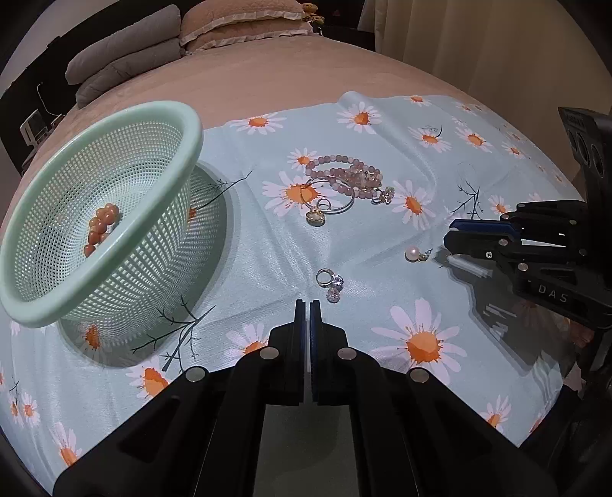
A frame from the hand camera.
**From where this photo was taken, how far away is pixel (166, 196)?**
92 millimetres

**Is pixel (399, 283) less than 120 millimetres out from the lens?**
no

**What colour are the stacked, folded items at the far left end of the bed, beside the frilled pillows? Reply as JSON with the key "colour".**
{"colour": "grey"}

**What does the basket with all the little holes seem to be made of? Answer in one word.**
Plastic

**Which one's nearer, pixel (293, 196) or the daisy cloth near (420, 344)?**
the daisy cloth near (420, 344)

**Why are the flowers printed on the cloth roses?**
They aren't roses; the printed flowers look like daisies with white petals and orange centres.

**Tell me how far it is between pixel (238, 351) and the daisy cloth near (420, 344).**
114 millimetres

